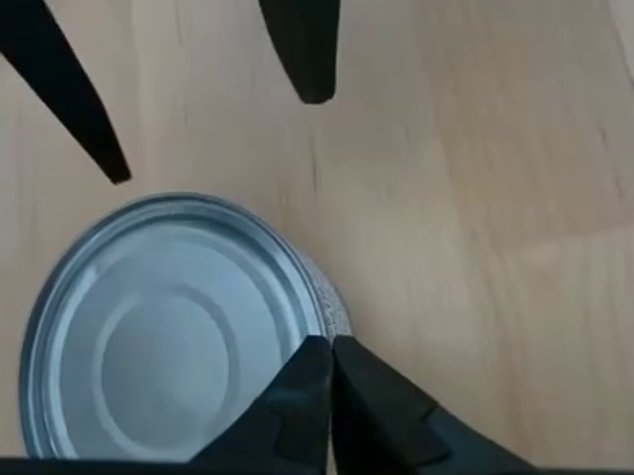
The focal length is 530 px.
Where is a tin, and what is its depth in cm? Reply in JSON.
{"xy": [182, 303], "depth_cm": 12.9}
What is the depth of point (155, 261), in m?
0.130
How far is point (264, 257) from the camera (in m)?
0.121
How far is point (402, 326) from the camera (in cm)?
13.3
